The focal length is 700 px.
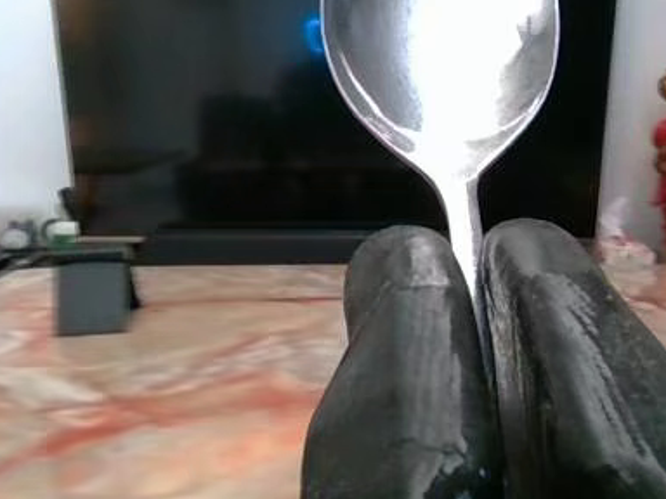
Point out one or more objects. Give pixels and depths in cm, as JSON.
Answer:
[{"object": "spoon", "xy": [441, 9], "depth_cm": 11.6}]

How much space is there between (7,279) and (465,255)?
0.89 meters

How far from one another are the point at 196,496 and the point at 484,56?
34.9 centimetres

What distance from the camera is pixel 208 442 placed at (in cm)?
46.1

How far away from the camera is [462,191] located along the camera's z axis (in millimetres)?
112

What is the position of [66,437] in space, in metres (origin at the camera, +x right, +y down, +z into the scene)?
(-0.177, 0.126, 0.474)

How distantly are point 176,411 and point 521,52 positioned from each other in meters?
0.44

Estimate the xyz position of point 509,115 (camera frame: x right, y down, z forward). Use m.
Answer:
(0.030, -0.022, 0.115)

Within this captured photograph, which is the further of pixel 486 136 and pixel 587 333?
pixel 486 136

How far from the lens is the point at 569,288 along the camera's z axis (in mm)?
73

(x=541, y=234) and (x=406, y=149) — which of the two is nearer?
(x=541, y=234)

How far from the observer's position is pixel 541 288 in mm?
73

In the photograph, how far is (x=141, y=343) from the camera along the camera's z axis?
642 millimetres

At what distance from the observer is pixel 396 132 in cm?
11.8

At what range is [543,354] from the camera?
0.215ft

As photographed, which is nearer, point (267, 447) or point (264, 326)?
point (267, 447)

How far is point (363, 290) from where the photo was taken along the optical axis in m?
0.08

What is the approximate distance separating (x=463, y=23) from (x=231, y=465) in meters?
0.37
